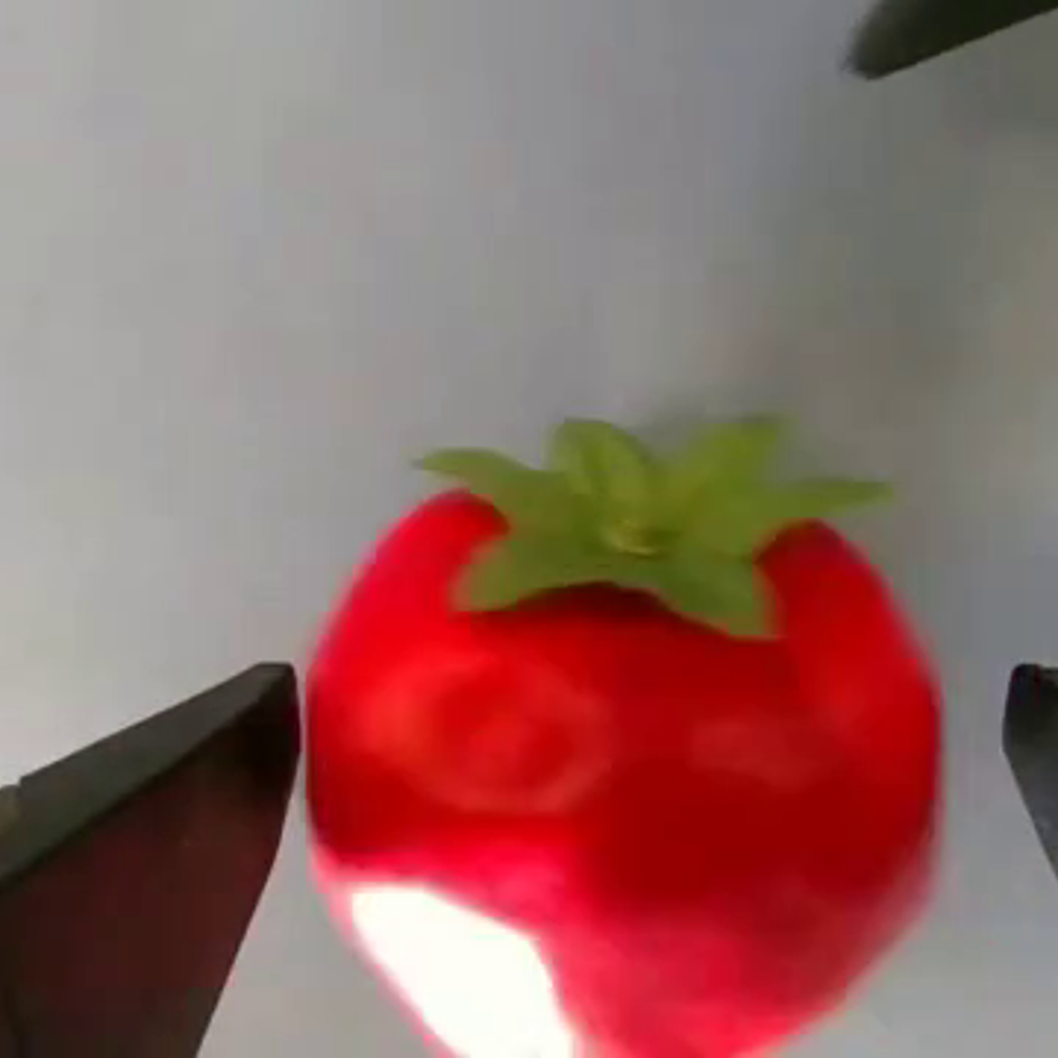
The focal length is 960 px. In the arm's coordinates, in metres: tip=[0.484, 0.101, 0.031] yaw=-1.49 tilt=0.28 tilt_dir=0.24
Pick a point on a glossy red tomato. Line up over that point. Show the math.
Glossy red tomato: pixel (624, 794)
Going straight down, the gripper lands at: (660, 706)
Gap right in the image: about -0.004 m
Gap up in the image: about -0.003 m
Image right, in the arm's axes = (cos(yaw), sin(yaw)) = (cos(-1.49), sin(-1.49)) = (0.081, -0.997)
Image up, in the arm's axes = (-sin(yaw), cos(yaw)) = (0.997, 0.081)
Move = gap right * image right + gap up * image up = -0.004 * (0.081, -0.997) + (-0.003) * (0.997, 0.081) = (-0.003, 0.004) m
Goal = tip + move = (0.484, 0.101) + (-0.003, 0.004) = (0.481, 0.105) m
Length of the move = sqrt((-0.003)^2 + 0.004^2) = 0.005 m
Lined up to begin with (within 0.02 m)? 0.005 < 0.02, so yes
